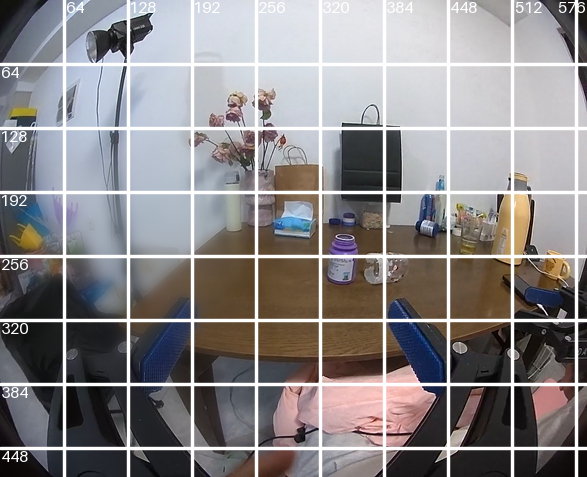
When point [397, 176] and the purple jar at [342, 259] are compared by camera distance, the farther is point [397, 176].
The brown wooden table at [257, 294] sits 43.9 centimeters from the camera.
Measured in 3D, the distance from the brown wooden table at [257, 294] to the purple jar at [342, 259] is 18.8 centimeters.
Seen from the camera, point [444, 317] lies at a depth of 33.0 centimeters.
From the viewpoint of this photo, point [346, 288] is 45.9 centimeters away.
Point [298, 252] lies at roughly 66.7 centimeters from the camera.
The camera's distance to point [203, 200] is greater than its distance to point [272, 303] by 65.4 centimeters.
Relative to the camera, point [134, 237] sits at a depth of 114.8 centimeters.
